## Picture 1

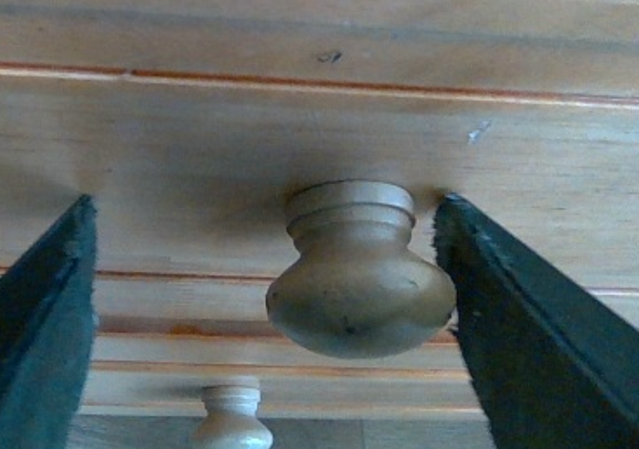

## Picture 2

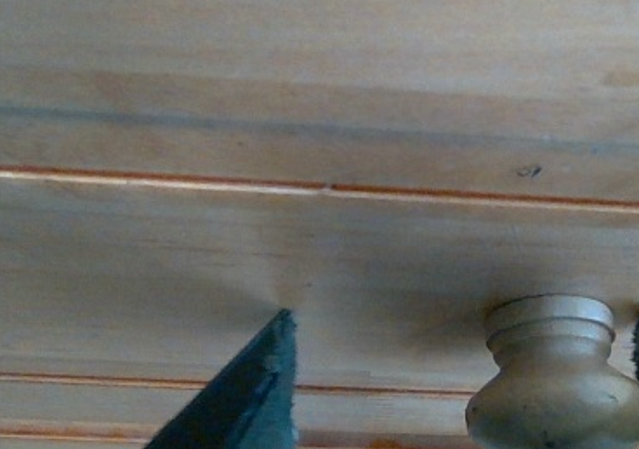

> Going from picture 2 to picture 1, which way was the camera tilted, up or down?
Down
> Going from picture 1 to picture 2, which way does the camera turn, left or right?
Left
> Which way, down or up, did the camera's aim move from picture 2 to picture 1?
Down
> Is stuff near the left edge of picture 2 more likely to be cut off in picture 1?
Yes
